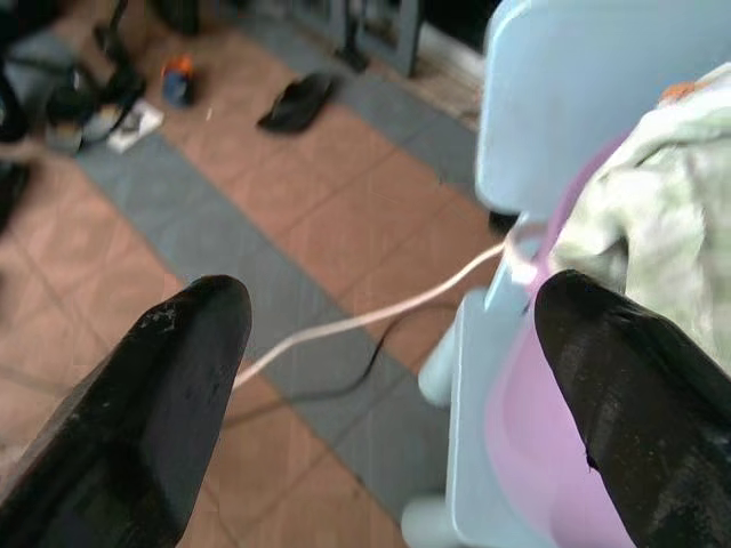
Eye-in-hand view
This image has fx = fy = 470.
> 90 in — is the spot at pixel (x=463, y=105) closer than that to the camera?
Yes
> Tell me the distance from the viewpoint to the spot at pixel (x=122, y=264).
36.3 in
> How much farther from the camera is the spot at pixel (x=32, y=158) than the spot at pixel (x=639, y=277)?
33.6 in
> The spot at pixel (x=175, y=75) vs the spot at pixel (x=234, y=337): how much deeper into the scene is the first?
39.2 in
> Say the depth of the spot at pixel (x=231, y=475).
29.8 in
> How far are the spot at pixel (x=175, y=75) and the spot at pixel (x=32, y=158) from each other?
14.5 in
